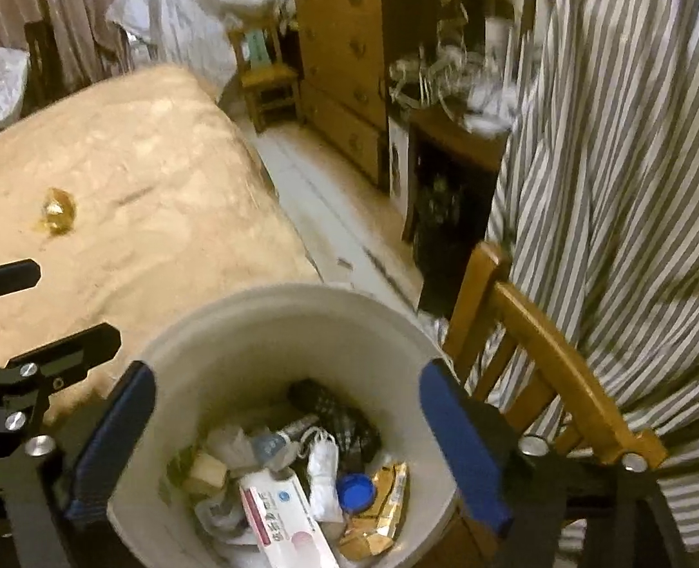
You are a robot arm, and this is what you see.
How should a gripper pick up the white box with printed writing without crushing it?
Gently, by its opposite sides.
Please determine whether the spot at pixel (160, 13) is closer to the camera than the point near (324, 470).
no
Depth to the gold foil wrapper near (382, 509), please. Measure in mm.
334 millimeters
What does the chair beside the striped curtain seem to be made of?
It seems to be made of wood.
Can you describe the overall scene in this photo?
A gripper with dark blue pads is positioned around a pale, round bin holding assorted rubbish in a cluttered bedroom. A bed with a tan cover is on the left, while a chair and striped curtains are on the right. A chest of drawers and another small chair stand farther back.
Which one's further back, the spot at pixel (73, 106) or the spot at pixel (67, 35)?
the spot at pixel (67, 35)
